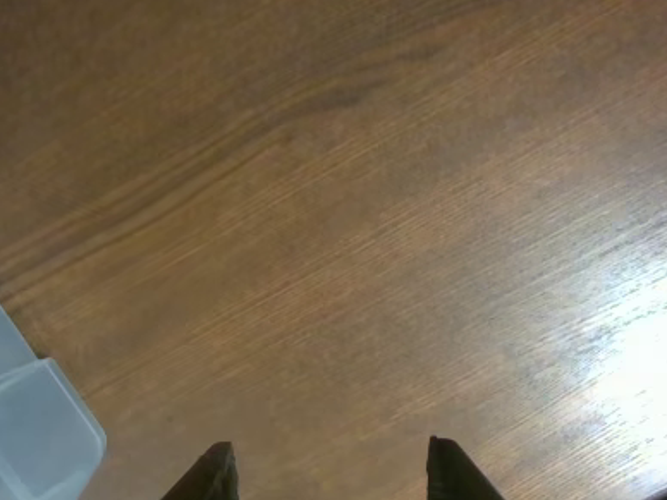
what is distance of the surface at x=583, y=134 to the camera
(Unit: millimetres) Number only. 327
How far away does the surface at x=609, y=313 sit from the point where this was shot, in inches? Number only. 13.3
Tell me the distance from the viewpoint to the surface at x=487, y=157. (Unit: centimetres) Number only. 32.8
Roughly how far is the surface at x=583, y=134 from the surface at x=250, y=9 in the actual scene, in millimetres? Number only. 204
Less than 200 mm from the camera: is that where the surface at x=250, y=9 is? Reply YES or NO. NO
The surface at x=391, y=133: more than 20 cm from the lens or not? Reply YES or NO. YES
